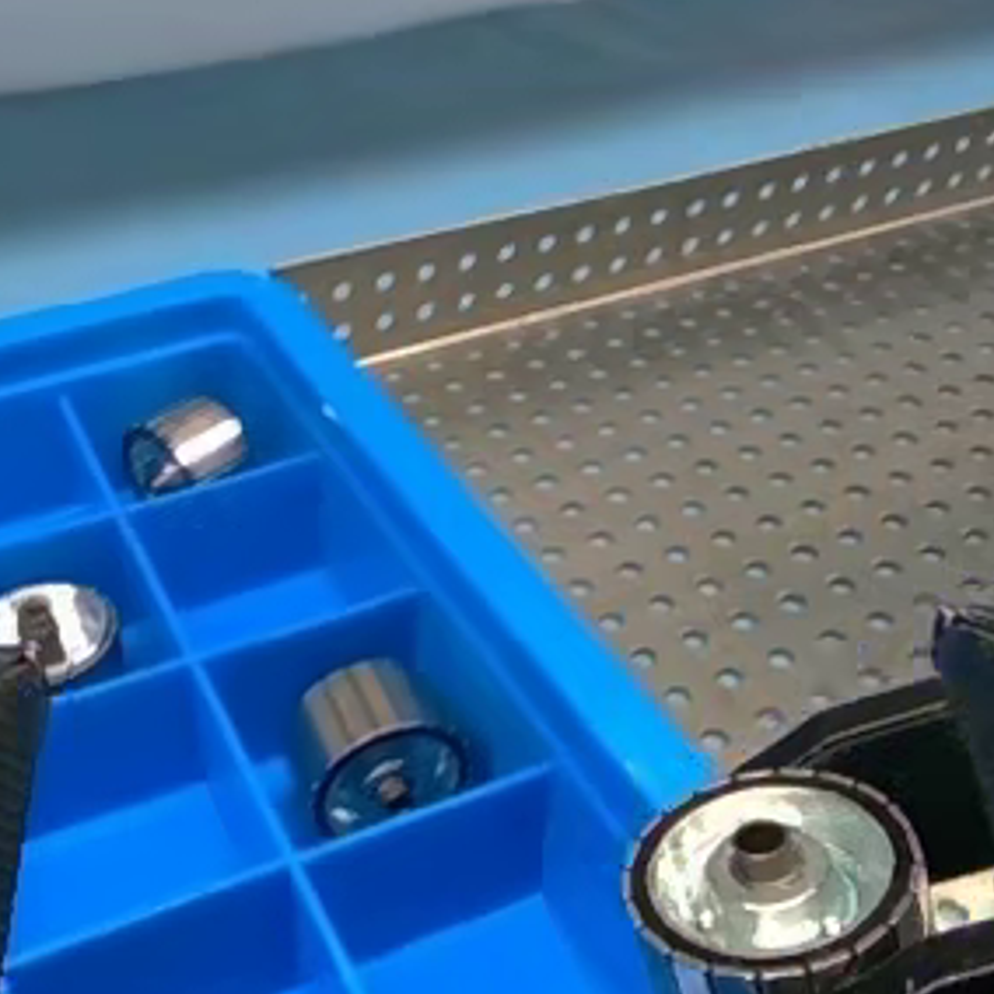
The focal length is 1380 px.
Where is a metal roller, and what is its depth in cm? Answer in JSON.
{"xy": [379, 754], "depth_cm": 26.2}
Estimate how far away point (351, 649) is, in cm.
28.6
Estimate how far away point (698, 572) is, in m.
0.35
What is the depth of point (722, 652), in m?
0.32
